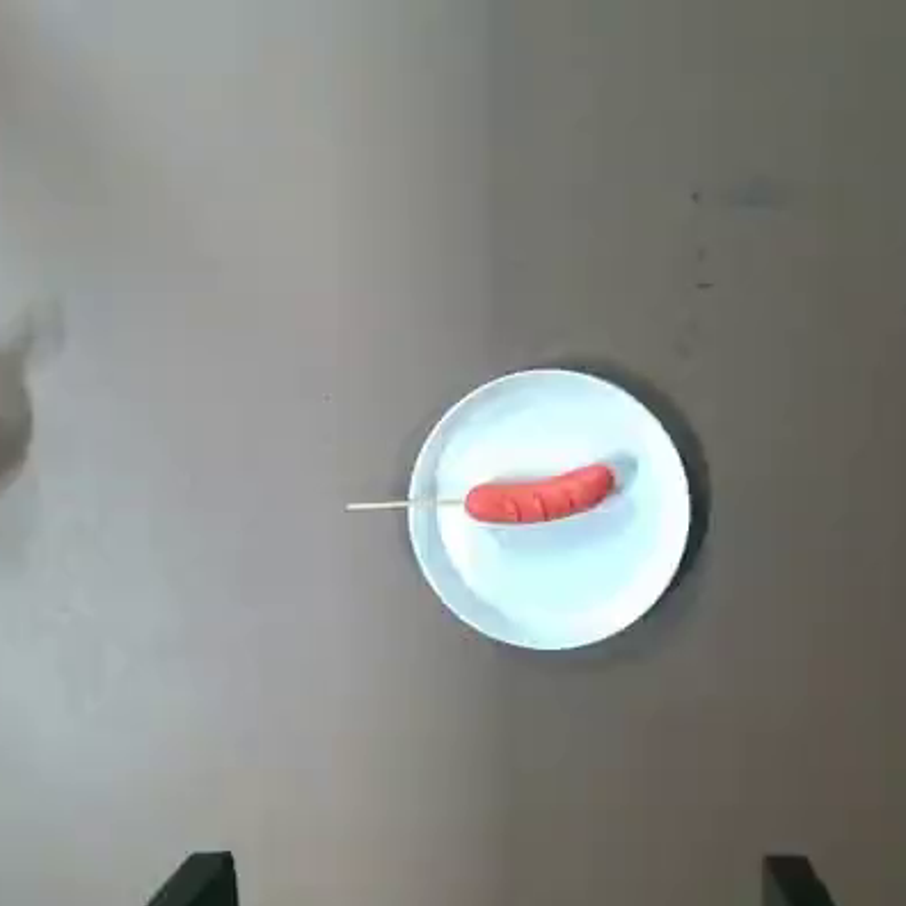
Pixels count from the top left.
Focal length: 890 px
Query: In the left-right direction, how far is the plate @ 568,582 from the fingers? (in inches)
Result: Right by 0.6 in
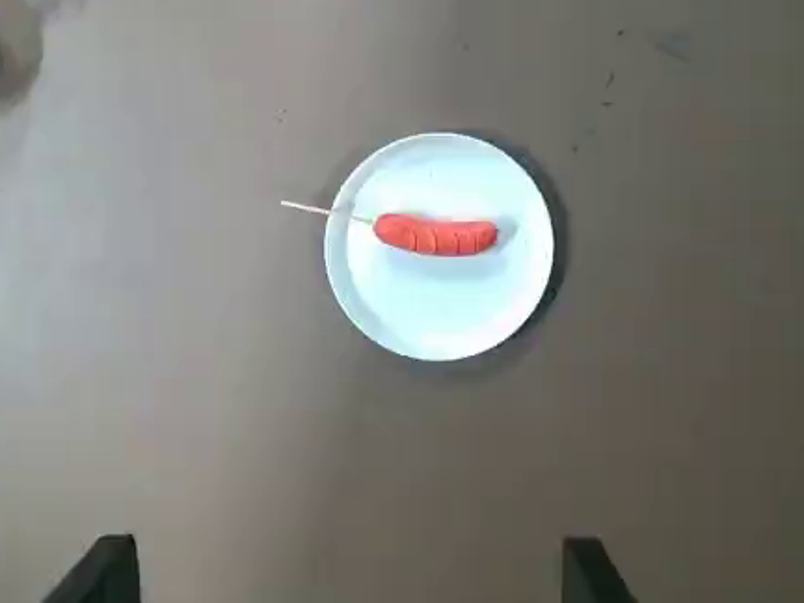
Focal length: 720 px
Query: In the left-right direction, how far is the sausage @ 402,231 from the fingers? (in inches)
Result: Right by 0.5 in
